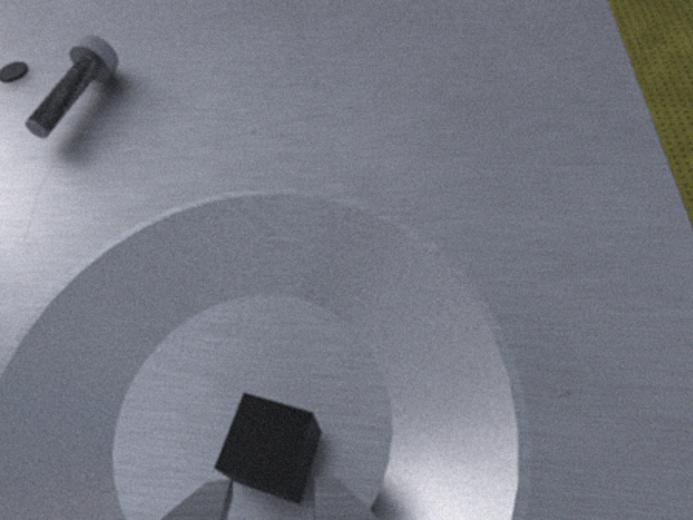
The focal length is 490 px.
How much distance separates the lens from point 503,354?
14.4cm

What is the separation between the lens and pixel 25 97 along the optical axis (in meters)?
0.269

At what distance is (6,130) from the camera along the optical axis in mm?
254

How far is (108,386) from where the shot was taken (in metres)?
0.165

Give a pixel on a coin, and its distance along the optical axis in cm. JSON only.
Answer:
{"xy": [13, 71], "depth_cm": 28.1}

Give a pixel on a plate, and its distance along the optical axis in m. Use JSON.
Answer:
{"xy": [178, 371], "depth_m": 0.169}

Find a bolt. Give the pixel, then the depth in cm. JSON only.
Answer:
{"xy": [85, 68], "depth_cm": 25.4}

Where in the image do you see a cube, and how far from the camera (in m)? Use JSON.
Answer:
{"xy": [270, 448], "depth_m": 0.133}

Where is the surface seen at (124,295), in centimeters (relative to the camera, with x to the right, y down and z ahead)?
(-8.1, 1.3, 17.5)

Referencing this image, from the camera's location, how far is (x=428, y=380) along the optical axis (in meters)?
0.155

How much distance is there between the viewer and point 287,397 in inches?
6.36

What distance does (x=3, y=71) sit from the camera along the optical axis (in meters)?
0.281

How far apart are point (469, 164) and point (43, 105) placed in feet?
0.685

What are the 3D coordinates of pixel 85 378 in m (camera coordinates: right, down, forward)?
(-0.088, 0.040, 0.163)

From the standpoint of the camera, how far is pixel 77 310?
0.167 m
